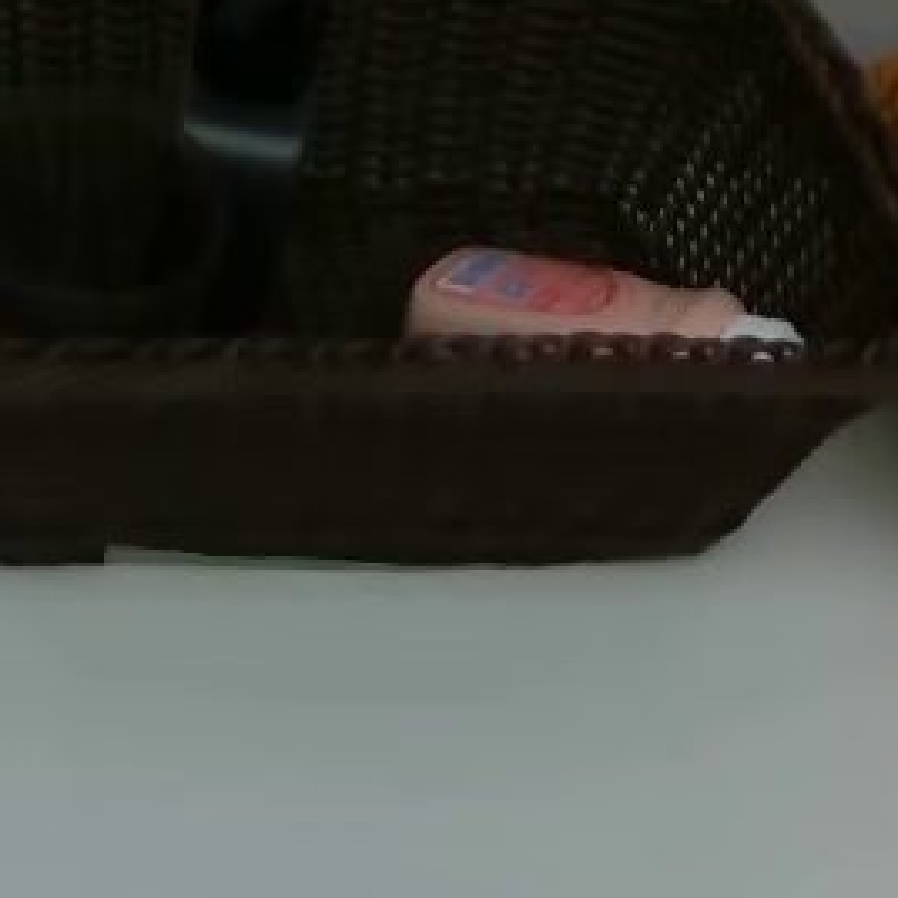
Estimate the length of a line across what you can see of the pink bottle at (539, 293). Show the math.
Real span ≈ 8.8 cm
Edge pixels: (414, 290), (736, 298)
Span in the image = sqrt((736 - 414)^2 + (298 - 290)^2) = 322 px
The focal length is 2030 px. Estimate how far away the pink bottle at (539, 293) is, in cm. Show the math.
Depth = focal length * real span / span in the image = 2030 * 8.8 / 322 = 55.5 cm
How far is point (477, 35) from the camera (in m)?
0.607
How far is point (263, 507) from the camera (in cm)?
52.8
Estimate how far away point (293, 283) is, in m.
0.622
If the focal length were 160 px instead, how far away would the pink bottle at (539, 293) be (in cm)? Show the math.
Depth = focal length * real span / span in the image = 160 * 8.8 / 322 = 4.4 cm
